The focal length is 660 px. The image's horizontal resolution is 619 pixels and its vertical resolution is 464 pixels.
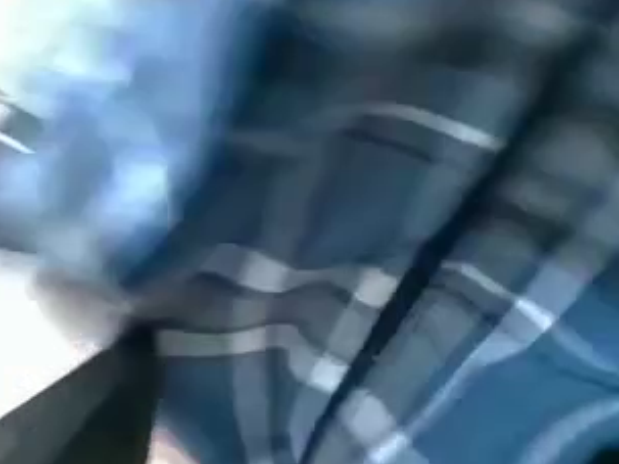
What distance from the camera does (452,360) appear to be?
0.081 m

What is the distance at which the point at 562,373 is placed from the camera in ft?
0.253

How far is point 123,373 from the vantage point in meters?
0.084

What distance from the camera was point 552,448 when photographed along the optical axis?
7.6cm

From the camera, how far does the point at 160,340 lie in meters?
0.093

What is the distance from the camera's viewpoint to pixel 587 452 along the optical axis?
2.84 inches

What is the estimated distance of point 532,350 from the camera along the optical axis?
0.259 feet

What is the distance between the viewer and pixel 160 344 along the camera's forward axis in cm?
9.2
